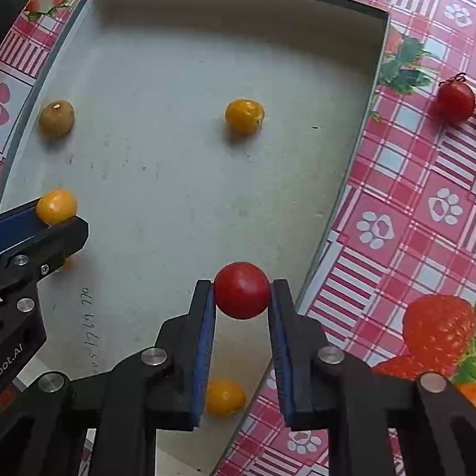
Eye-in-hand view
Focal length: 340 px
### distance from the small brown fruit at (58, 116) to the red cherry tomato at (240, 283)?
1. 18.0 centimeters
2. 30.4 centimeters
1

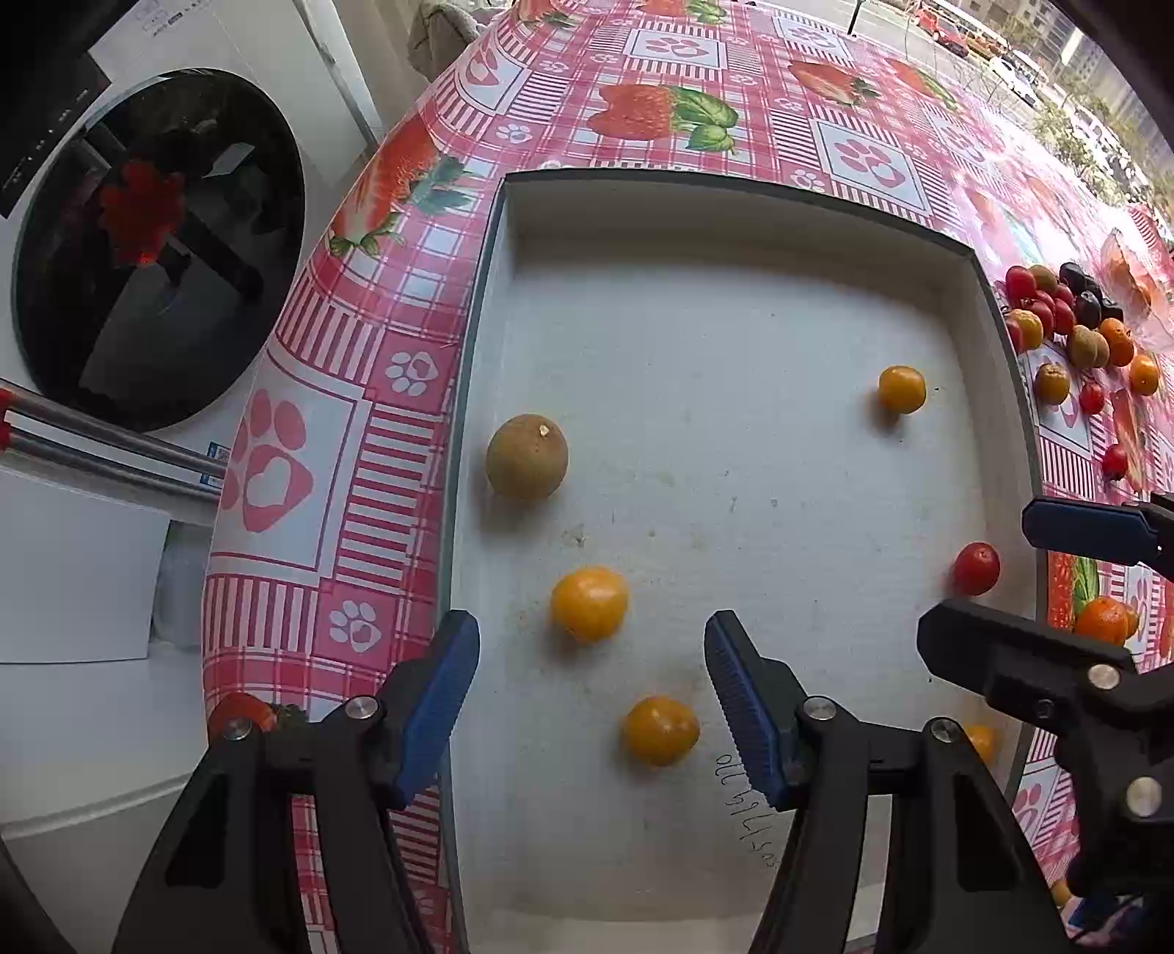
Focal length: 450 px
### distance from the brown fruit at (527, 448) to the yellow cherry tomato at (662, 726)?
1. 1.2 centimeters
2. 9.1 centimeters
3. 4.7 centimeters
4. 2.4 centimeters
2

